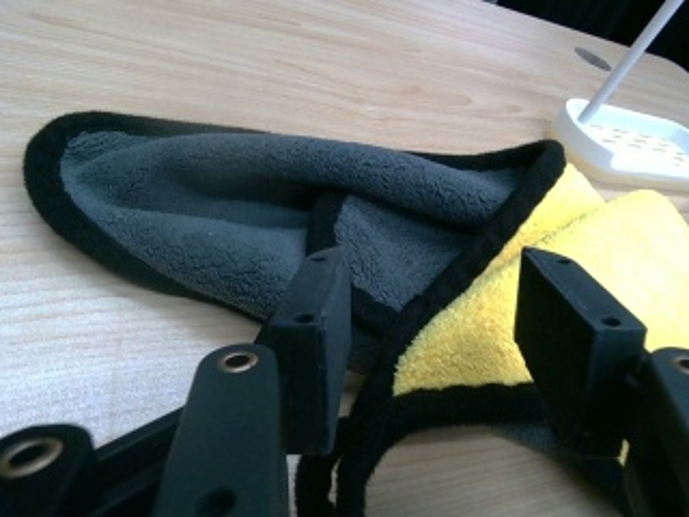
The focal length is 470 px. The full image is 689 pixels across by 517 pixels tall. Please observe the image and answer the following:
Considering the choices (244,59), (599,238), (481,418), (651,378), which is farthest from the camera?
(244,59)

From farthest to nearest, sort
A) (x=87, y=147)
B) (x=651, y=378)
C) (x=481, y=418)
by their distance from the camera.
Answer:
(x=87, y=147) → (x=481, y=418) → (x=651, y=378)

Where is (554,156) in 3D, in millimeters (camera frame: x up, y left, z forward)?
(41, -84, 180)

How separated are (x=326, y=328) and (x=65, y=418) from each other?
9.6 cm

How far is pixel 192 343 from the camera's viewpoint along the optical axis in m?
0.155

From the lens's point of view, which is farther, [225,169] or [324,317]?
[225,169]

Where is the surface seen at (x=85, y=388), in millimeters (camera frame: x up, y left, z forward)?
(-37, 72, 138)

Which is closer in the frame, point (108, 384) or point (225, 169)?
point (108, 384)

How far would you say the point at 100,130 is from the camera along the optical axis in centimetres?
18.6

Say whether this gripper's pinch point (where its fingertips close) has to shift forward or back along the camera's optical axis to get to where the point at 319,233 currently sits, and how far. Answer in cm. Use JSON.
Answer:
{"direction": "forward", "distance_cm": 5.1}

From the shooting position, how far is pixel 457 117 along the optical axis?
1.022 ft

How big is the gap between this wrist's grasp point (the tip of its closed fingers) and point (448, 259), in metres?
0.064

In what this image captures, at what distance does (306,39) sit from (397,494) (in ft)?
0.930

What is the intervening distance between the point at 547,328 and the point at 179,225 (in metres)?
0.123

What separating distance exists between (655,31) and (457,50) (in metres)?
0.169

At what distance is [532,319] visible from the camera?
0.091 m

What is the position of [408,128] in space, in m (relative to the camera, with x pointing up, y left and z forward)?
(0.079, -0.039, 0.281)

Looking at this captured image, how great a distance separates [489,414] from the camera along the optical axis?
12.1 centimetres

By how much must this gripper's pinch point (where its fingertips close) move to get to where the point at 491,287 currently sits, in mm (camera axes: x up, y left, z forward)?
(-1, -24, 26)

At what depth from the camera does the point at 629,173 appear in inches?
12.25

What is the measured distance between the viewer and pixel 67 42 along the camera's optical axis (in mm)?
238

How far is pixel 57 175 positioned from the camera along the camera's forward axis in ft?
0.554

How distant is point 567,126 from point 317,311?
0.973 ft

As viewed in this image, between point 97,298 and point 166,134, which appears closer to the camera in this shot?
point 97,298

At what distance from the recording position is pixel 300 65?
0.291 meters

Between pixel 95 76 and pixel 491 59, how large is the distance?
1.052ft

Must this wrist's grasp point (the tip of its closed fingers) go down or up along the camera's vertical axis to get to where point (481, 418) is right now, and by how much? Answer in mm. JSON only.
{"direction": "down", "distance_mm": 35}
